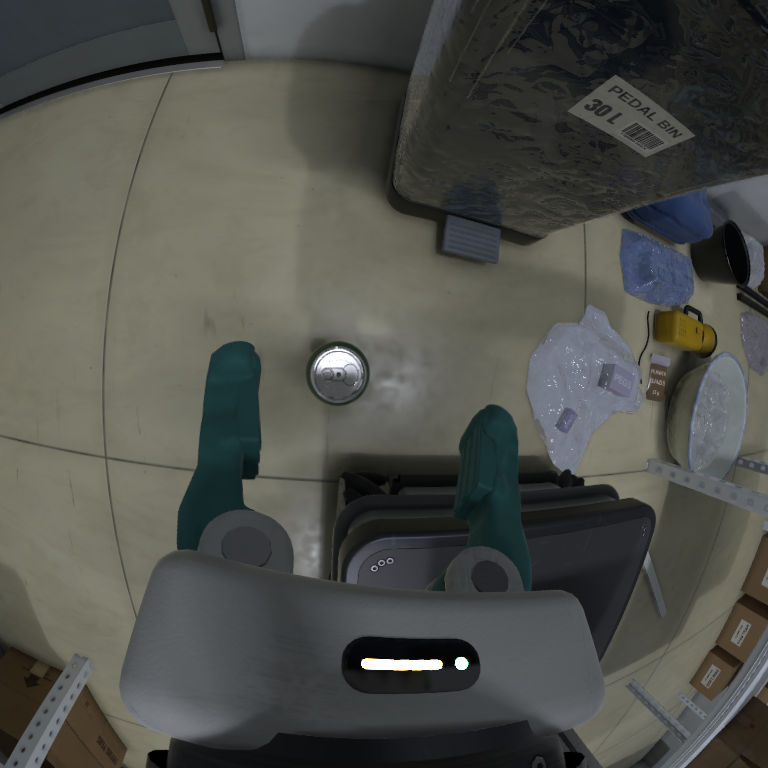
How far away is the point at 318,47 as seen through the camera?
1.382 ft

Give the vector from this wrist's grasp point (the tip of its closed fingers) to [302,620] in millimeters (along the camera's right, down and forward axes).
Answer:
(-5, 25, -85)

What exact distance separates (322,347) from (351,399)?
59mm

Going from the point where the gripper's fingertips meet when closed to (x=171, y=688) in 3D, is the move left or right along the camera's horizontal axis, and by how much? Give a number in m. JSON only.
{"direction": "left", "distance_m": 0.018}

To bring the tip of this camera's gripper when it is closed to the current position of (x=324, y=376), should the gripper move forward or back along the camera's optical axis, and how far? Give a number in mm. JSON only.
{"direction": "forward", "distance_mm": 226}

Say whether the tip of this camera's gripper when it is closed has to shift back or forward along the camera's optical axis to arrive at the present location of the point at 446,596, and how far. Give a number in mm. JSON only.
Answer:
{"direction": "back", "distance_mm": 75}

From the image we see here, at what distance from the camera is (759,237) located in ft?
2.12

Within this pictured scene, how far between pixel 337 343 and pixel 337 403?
0.195 feet

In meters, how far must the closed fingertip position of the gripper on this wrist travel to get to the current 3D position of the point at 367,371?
0.24

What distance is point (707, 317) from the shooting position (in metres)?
0.66

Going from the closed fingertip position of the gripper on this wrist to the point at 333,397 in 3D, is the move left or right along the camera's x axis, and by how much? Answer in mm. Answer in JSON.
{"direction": "left", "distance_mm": 44}

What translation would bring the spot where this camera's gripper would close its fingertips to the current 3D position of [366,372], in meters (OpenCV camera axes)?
(-0.012, -0.016, 0.234)

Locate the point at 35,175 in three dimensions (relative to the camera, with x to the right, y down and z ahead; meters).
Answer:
(-0.667, -0.399, 0.375)

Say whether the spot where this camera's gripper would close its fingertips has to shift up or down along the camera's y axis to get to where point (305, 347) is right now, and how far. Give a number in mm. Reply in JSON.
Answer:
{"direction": "up", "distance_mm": 57}

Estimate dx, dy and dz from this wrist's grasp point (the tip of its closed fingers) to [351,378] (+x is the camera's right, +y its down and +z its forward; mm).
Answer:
(-26, -11, 230)

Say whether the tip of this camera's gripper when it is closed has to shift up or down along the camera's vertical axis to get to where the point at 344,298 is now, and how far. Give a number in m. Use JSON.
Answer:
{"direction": "up", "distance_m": 0.127}

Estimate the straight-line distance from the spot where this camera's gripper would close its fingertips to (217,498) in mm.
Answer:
66

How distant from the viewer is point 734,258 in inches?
22.80

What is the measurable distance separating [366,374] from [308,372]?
57mm

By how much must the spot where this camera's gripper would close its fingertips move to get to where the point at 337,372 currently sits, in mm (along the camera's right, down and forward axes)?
(-39, -16, 226)
